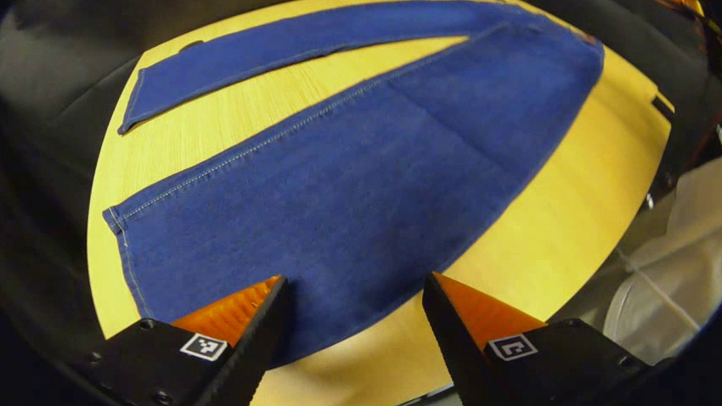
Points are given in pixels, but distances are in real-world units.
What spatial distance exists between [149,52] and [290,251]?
1.947 ft

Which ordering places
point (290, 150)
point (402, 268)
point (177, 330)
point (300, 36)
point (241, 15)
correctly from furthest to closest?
point (241, 15) > point (300, 36) > point (290, 150) > point (402, 268) > point (177, 330)

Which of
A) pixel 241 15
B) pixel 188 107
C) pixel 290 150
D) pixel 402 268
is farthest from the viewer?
pixel 241 15

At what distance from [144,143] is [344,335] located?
0.30m

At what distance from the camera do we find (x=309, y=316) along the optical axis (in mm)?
158

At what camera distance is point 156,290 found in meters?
0.16

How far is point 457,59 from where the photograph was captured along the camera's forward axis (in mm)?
288

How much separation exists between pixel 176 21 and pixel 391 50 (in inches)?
18.09

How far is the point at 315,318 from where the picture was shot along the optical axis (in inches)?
6.19

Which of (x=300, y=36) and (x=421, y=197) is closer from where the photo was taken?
(x=421, y=197)

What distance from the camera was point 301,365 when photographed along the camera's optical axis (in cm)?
14.2

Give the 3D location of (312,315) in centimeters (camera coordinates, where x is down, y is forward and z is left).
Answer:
(8.2, 15.8, 3.0)

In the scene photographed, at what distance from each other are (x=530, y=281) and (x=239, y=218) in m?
0.22

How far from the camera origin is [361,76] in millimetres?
275

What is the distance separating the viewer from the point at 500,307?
10.8cm

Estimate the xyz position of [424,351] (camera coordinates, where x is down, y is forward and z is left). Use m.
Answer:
(0.109, 0.147, -0.040)

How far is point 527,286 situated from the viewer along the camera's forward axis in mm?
162

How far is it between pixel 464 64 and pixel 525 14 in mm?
430

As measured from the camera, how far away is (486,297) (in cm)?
11.9

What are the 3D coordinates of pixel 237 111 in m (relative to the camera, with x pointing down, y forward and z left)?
(-0.107, 0.252, 0.132)

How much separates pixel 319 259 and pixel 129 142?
0.943 ft

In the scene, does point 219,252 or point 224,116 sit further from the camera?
point 224,116

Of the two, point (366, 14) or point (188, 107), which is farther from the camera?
point (366, 14)
